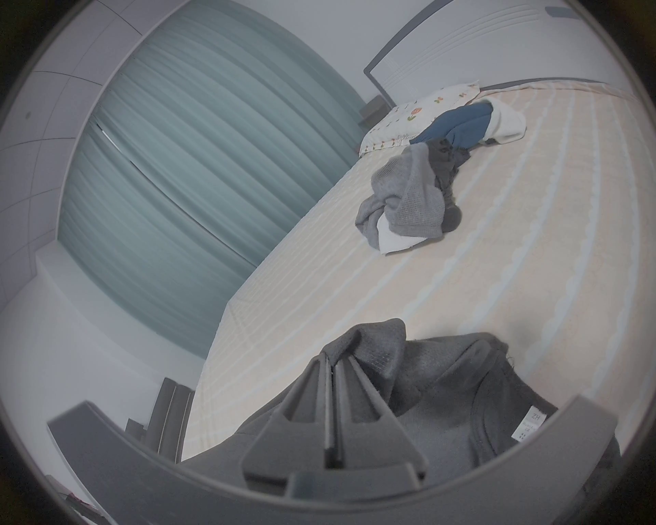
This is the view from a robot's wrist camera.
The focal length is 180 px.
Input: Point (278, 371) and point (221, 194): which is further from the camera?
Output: Given point (278, 371) and point (221, 194), the farther one from the lens is point (221, 194).
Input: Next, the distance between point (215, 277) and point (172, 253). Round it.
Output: The estimated distance from point (172, 253) to point (215, 277) is 0.5 m.
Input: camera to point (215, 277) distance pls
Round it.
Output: Measured from the camera, point (215, 277) is 1.5 m away.
